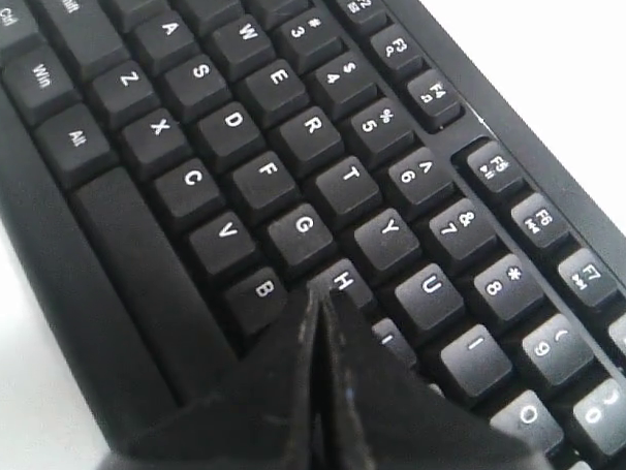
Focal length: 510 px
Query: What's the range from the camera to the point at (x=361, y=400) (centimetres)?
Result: Depth: 7.0 centimetres.
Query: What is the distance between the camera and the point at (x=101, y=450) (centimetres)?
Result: It's about 14.2 centimetres away.
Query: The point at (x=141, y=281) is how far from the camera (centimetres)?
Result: Close to 13.7 centimetres.
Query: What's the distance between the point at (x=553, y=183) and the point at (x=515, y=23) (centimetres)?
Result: ~7.7 centimetres
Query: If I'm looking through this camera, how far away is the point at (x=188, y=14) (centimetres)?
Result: Its depth is about 15.9 centimetres.
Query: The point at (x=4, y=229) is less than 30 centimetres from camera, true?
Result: yes
